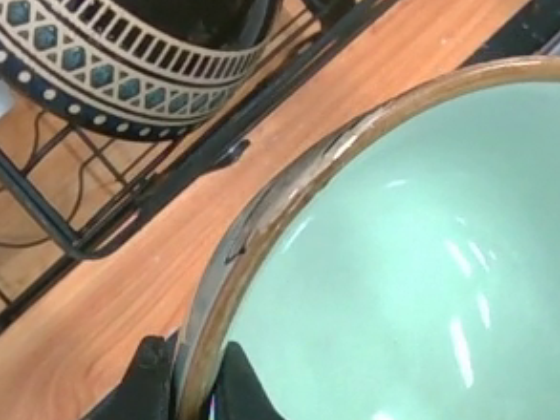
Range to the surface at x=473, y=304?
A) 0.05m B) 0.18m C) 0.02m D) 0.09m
B
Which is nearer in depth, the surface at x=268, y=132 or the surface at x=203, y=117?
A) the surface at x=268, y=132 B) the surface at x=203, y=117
B
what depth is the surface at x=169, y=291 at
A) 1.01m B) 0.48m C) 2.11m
B
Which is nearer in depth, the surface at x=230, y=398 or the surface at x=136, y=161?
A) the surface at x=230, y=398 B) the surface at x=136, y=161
A
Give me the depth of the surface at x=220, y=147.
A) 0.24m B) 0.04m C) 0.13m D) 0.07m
A
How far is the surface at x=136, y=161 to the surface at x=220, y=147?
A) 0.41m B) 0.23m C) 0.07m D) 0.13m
B
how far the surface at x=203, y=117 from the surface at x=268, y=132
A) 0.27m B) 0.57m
A
